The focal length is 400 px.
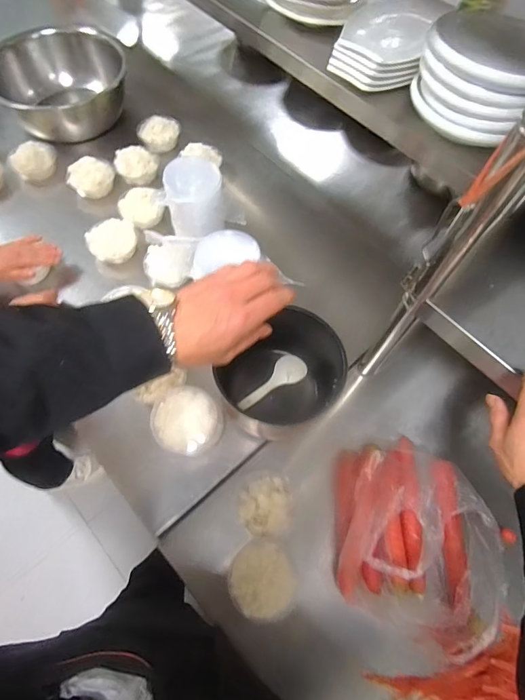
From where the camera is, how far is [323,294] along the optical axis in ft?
3.849

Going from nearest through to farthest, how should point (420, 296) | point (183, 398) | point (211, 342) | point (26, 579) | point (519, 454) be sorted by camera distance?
point (211, 342) → point (519, 454) → point (420, 296) → point (183, 398) → point (26, 579)

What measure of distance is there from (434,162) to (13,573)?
1734 millimetres

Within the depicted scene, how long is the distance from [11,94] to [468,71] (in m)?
1.109

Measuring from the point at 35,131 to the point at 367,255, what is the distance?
0.962m

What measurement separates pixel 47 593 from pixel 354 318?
51.08 inches

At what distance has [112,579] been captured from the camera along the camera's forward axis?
134.5 cm

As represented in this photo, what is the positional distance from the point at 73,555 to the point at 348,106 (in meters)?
1.659

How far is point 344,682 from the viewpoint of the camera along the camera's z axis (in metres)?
0.629

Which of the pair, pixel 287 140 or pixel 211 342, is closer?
pixel 211 342

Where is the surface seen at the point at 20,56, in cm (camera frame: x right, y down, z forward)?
(-62.5, -75.6, 103.2)

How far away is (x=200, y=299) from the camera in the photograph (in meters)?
0.366

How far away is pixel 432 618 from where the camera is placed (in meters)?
0.637

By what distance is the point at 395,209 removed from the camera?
3.440 feet

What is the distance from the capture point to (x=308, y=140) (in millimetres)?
1268

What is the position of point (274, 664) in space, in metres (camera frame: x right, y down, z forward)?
(0.021, 0.545, 0.694)

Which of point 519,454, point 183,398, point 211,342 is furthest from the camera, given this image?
point 183,398

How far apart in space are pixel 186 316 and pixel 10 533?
4.288 ft

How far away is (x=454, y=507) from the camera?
0.674 meters

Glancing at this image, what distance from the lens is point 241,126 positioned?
1339 millimetres

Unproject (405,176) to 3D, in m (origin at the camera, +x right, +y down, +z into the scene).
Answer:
(0.408, -0.497, 1.144)

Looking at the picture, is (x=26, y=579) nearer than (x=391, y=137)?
No

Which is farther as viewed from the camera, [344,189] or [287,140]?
[287,140]
